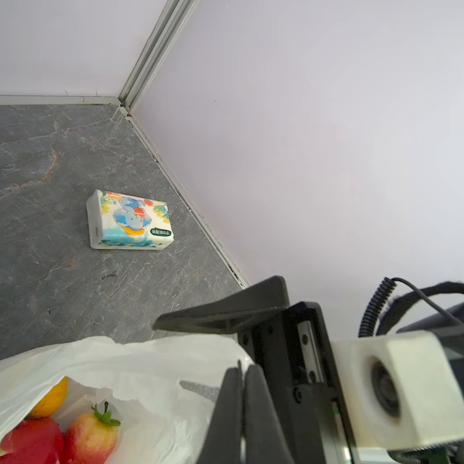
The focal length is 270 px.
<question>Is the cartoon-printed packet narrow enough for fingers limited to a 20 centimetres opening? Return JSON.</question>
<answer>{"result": true}</answer>
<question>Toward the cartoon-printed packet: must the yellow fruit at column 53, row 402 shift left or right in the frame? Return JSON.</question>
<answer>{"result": "right"}</answer>
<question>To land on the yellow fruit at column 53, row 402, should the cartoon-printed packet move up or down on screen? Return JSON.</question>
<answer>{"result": "down"}</answer>
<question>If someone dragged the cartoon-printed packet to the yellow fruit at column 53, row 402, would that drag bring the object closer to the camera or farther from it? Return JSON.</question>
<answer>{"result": "closer"}</answer>
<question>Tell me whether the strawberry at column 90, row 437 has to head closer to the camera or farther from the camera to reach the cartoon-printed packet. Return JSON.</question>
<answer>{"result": "farther"}</answer>
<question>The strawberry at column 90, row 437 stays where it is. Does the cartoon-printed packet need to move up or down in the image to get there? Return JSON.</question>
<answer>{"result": "down"}</answer>
